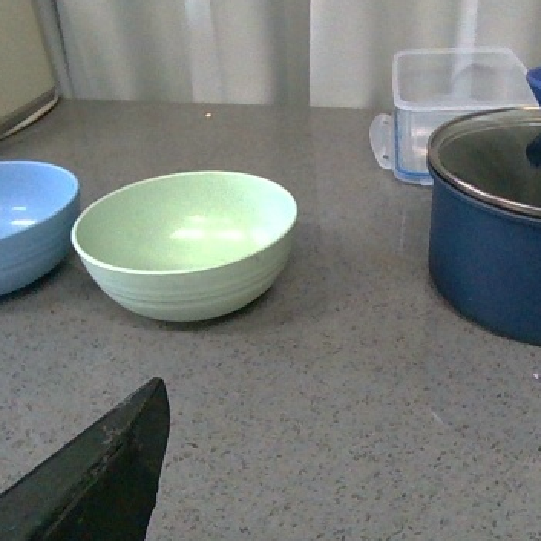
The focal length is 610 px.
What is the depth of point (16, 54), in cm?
64.9
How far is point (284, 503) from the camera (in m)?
0.25
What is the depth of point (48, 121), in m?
0.70
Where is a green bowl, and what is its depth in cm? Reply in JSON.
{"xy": [189, 244], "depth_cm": 41.7}
